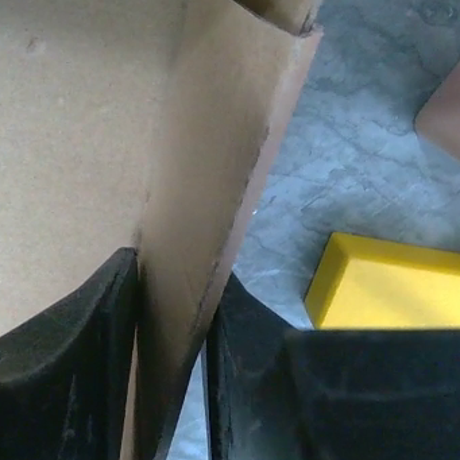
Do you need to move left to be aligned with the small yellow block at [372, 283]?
No
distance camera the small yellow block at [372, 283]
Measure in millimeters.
About 156 mm from the camera.
